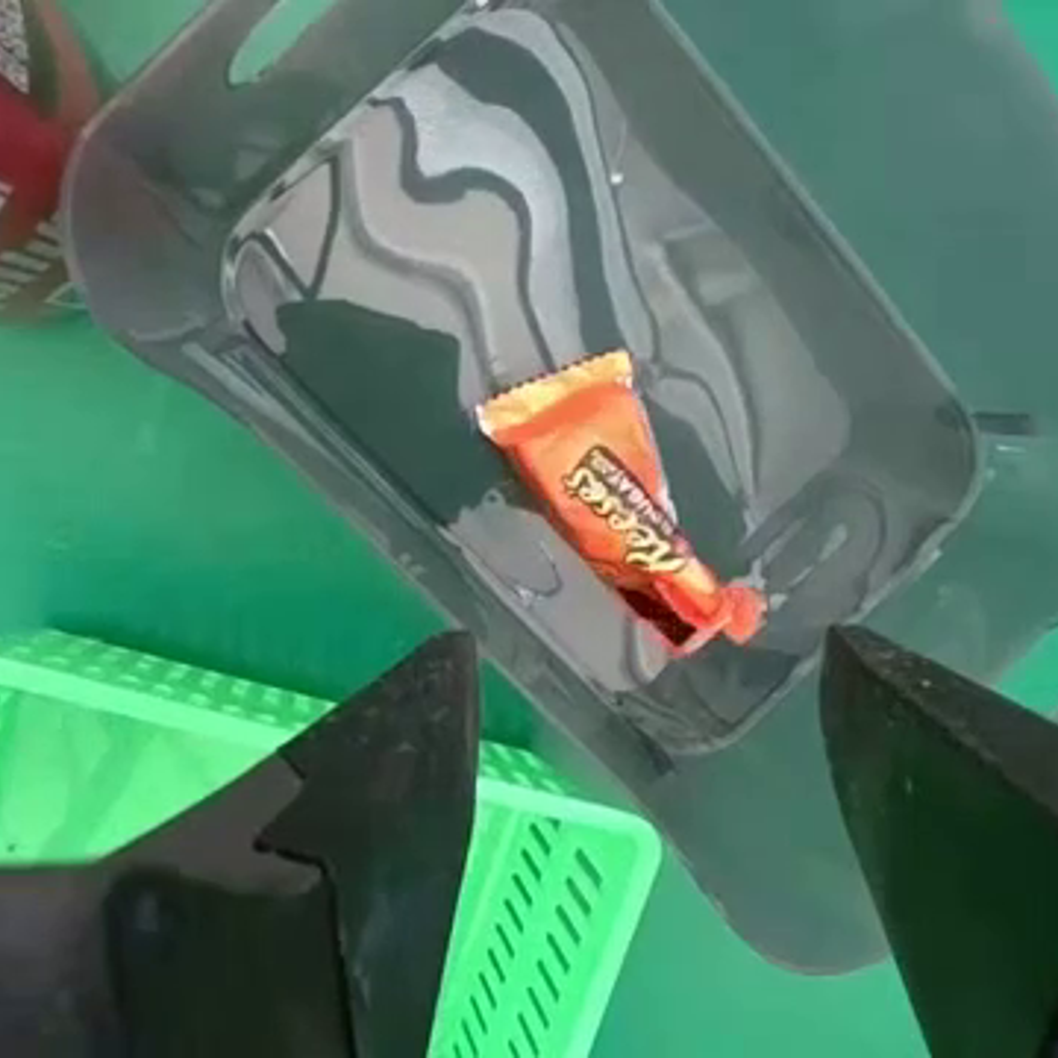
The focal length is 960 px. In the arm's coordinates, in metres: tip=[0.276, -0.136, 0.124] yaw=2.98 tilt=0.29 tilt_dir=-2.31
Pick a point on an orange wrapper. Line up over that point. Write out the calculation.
Orange wrapper: at (565, 424)
Where the gripper would land: (503, 544)
Gap right in the image ≈ 0.012 m
Gap up in the image ≈ 0.029 m
Image right, in the arm's axes = (cos(yaw), sin(yaw)) = (cos(2.98), sin(2.98)) = (-0.987, 0.161)
Image up, in the arm's axes = (-sin(yaw), cos(yaw)) = (-0.161, -0.987)
Move = gap right * image right + gap up * image up = 0.012 * (-0.987, 0.161) + 0.029 * (-0.161, -0.987) = (-0.017, -0.027) m
Target = tip + move = (0.276, -0.136) + (-0.017, -0.027) = (0.259, -0.163) m
Distance to move = sqrt((-0.017)^2 + (-0.027)^2) = 0.032 m
Lined up before the move (within 0.02 m)? 0.032 >= 0.02, so no
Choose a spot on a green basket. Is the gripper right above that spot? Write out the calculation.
Green basket: at (16, 750)
Where the gripper would land: (503, 544)
Gap right in the image ≈ -0.113 m
Gap up in the image ≈ -0.046 m
Image right, in the arm's axes = (cos(yaw), sin(yaw)) = (cos(2.98), sin(2.98)) = (-0.987, 0.161)
Image up, in the arm's axes = (-sin(yaw), cos(yaw)) = (-0.161, -0.987)
Move = gap right * image right + gap up * image up = -0.113 * (-0.987, 0.161) + (-0.046) * (-0.161, -0.987) = (0.119, 0.027) m
Target = tip + move = (0.276, -0.136) + (0.119, 0.027) = (0.395, -0.109) m
Distance to move = sqrt(0.119^2 + 0.027^2) = 0.122 m
Lined up (within 0.02 m)? 0.122 >= 0.02, so no
